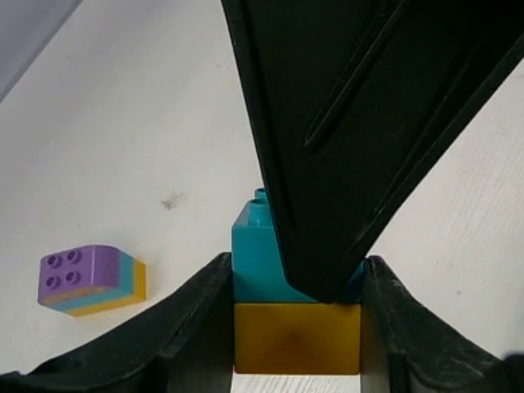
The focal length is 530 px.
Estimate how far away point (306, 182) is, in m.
0.109
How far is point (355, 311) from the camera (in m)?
0.125
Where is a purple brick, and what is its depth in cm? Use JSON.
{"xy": [85, 270], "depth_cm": 37.5}
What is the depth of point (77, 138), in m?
0.506
